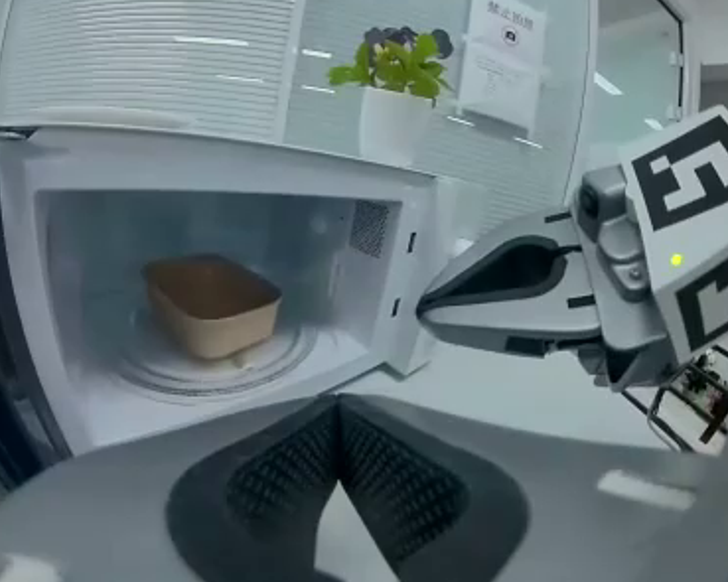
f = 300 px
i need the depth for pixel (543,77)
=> 81.9 cm.
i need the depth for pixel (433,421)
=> 30.8 cm.
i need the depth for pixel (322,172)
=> 19.4 cm.
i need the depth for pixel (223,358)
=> 27.0 cm.
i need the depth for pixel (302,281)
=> 40.2 cm.
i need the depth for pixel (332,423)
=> 10.3 cm.
